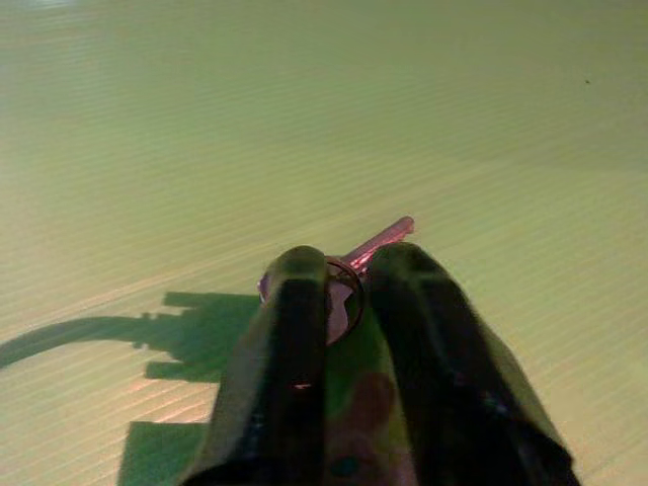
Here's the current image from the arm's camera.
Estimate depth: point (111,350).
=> The depth is 105 mm.
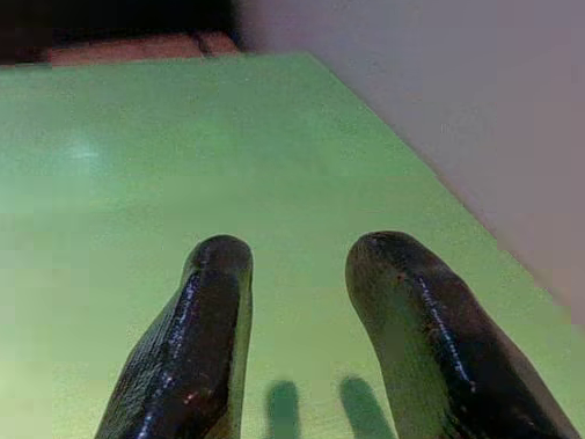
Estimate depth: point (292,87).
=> The depth is 497 mm.
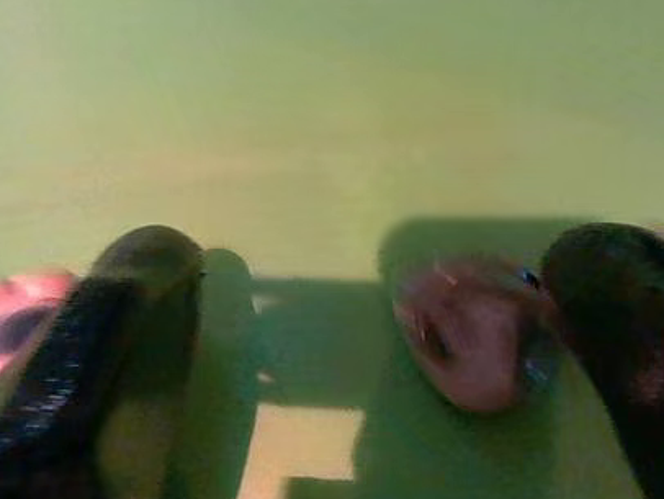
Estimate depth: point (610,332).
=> The depth is 86 mm.
